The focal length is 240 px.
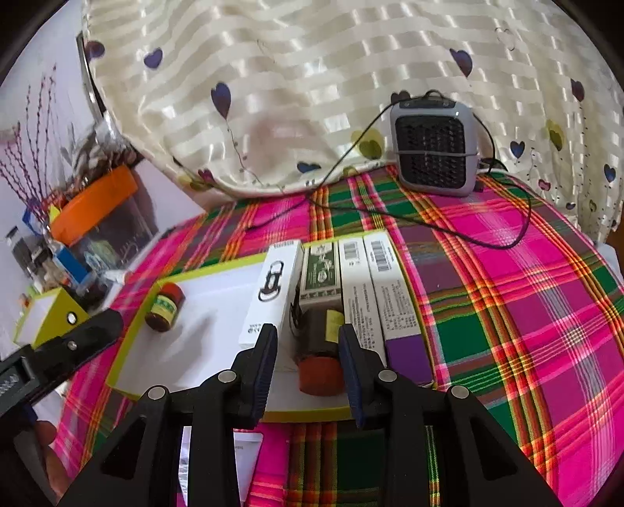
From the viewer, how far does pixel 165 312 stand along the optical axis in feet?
0.748

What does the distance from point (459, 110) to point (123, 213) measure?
0.674m

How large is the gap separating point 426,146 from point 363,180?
0.490 ft

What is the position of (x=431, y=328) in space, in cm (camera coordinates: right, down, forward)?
(9.0, 4.5, 15.9)

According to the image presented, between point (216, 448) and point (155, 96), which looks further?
point (155, 96)

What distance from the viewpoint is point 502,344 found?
12.5 centimetres

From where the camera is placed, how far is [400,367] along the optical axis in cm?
11.1

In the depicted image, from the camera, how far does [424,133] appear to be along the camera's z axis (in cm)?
24.4

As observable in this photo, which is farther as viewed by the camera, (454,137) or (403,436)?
(454,137)

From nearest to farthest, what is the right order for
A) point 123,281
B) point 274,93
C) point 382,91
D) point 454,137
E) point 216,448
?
point 216,448 → point 454,137 → point 274,93 → point 382,91 → point 123,281

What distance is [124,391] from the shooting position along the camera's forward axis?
145 mm

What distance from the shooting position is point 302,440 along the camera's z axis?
0.410 feet

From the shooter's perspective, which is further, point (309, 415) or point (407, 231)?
point (407, 231)

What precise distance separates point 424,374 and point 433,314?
2.98 inches

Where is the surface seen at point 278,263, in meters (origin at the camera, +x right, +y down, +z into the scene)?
(-0.026, -0.004, 0.195)

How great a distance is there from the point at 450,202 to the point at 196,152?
422 millimetres

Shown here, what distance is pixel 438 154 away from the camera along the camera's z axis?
0.819 ft

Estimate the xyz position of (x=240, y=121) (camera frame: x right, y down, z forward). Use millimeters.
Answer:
(-110, -228, 313)

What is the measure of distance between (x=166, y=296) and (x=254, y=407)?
22.5 cm

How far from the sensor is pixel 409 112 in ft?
0.780

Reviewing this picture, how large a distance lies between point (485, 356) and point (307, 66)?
462mm

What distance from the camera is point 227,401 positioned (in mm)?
70

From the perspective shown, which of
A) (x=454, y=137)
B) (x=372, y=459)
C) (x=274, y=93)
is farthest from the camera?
(x=274, y=93)
